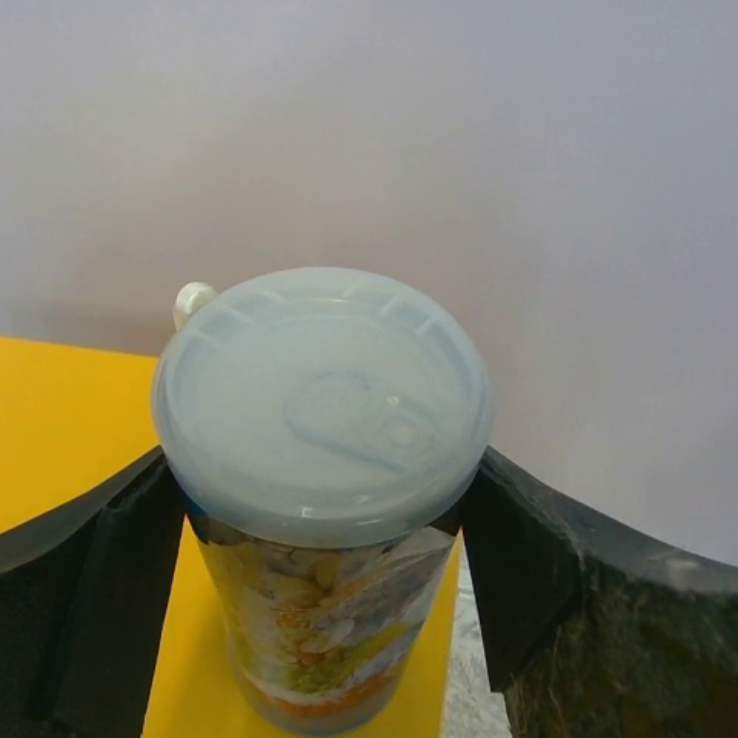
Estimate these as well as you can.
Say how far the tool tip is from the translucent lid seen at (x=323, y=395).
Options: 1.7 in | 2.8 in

1.7 in

